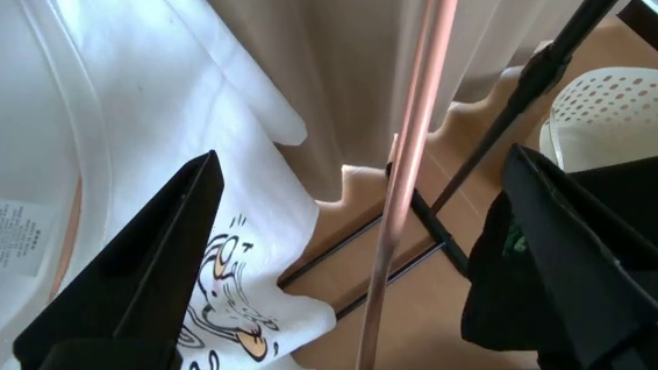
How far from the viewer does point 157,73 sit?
24.8 cm

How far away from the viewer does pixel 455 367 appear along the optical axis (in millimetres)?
1016

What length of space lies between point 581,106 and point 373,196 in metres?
0.625

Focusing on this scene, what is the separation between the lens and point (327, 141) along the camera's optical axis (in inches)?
32.00

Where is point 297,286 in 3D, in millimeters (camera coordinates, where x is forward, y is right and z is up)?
(1120, -92, -294)

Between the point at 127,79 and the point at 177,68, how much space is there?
5.0cm

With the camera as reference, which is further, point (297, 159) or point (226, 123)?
point (297, 159)

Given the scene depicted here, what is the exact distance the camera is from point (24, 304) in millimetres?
166

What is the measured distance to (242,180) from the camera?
40.9 cm

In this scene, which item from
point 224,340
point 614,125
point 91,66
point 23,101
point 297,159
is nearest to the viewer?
point 23,101

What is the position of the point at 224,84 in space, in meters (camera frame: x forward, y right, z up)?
(0.339, -0.092, 0.090)

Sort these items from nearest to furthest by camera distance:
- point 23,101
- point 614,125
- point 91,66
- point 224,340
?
point 23,101 < point 91,66 < point 224,340 < point 614,125

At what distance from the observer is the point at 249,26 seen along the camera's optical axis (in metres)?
0.347

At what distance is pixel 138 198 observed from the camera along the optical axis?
240 millimetres

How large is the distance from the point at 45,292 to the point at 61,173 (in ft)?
0.180

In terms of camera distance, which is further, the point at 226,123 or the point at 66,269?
the point at 226,123

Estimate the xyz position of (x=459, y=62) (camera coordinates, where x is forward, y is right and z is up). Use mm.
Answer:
(810, 282, 265)

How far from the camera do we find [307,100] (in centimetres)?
58.9

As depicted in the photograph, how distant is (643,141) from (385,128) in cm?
72.5

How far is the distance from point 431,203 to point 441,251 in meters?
0.146

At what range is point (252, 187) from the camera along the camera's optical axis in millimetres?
445

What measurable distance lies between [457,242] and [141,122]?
101.5 centimetres

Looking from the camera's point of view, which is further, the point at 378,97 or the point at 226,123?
the point at 378,97
